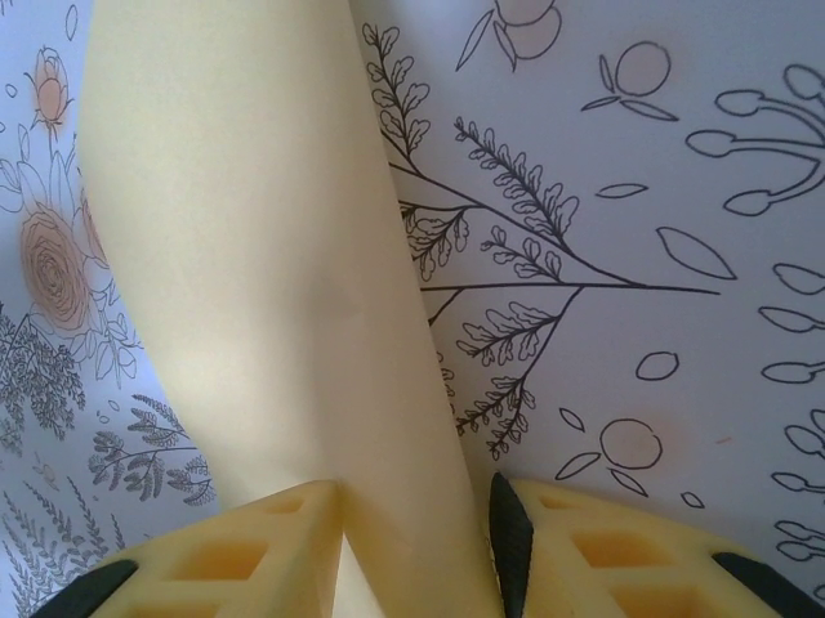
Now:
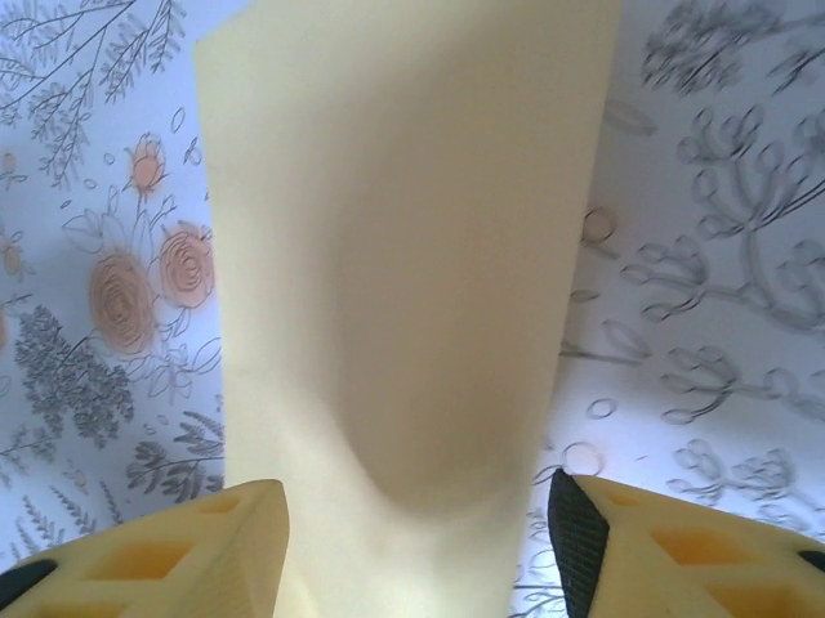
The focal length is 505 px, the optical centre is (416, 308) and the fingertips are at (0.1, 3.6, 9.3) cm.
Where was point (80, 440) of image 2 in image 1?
[41, 432]
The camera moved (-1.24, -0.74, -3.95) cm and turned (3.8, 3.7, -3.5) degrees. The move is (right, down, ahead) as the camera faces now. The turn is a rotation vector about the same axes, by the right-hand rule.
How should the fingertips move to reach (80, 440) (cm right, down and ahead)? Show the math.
In image 1: (41, 432)
Lens distortion: small
With the camera's turn undone = (41, 432) rotated by (-3.8, -3.7, 3.5) degrees = (-28, 450)
Shift in x = -28 - 80 = -108 px
Pixels from centre = -28 - 416 = -444 px
Depth = (focal length * move right - pixels from centre * move ahead) / shift = (505 * (-1.24) - (-444) * (-3.95)) / (-108) = (-626.2 - 1753.8) / (-108) = -2380 / (-108) = 22.0 cm
Right of the camera ~ -14.8 cm
Down from the camera ~ 5.9 cm
Offset = (right, down, depth) - fingertips = (-14.8, 5.9, 22.0) - (0.1, 3.6, 9.3) = (-14.9, 2.3, 12.7) cm
Between the fingers? no
